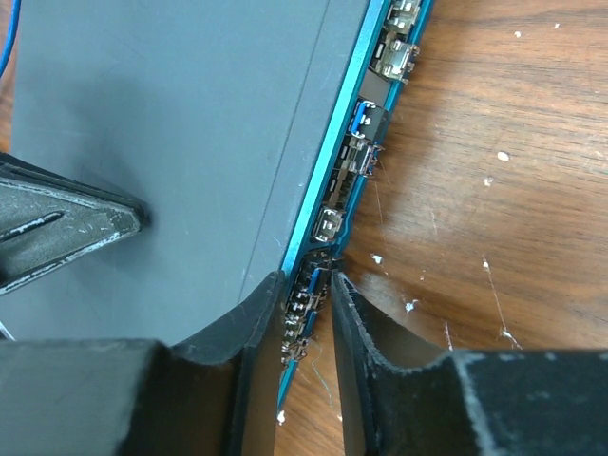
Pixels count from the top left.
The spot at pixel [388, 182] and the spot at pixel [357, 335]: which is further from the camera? spot at pixel [388, 182]
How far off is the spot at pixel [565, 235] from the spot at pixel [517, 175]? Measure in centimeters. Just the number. 2.7
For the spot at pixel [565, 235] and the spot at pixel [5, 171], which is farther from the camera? spot at pixel [5, 171]
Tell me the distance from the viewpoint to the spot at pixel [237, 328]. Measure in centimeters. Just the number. 8.8
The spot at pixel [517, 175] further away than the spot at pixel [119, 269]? No.
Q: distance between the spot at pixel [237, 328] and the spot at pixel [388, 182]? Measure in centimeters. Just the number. 10.5
